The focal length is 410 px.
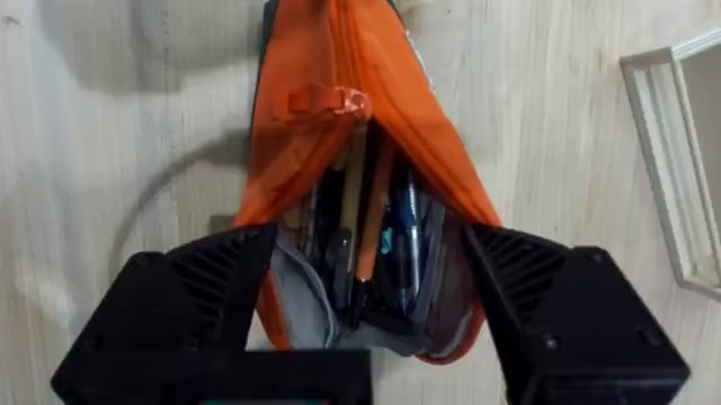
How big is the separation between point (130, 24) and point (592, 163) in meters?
0.32

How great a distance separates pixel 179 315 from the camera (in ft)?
0.39

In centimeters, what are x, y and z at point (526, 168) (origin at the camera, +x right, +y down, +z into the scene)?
(11.4, -2.0, 29.2)

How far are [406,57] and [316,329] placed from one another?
6.55 inches

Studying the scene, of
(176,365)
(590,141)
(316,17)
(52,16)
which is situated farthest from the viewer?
(590,141)

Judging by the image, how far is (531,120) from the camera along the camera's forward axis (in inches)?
11.29

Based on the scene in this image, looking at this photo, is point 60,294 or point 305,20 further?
point 60,294

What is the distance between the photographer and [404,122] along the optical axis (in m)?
0.20

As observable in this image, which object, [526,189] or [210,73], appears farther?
[526,189]

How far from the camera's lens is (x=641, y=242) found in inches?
12.39

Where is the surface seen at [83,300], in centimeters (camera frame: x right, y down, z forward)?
(-18.1, 6.7, 26.5)

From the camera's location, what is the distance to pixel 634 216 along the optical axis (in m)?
0.31

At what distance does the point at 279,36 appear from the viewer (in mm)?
226

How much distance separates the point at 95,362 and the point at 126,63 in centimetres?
20.2

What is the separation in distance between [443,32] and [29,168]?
27.0 cm

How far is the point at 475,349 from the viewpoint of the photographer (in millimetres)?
310

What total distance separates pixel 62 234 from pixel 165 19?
0.15 meters

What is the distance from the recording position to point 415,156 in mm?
195

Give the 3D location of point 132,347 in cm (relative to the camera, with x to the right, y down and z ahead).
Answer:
(-6.1, 4.0, 10.8)

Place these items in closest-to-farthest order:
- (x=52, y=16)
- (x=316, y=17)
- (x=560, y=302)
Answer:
(x=560, y=302)
(x=316, y=17)
(x=52, y=16)

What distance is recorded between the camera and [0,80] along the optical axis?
0.783 ft

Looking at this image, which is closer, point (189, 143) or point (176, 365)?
point (176, 365)

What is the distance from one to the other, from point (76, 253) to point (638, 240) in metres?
0.39
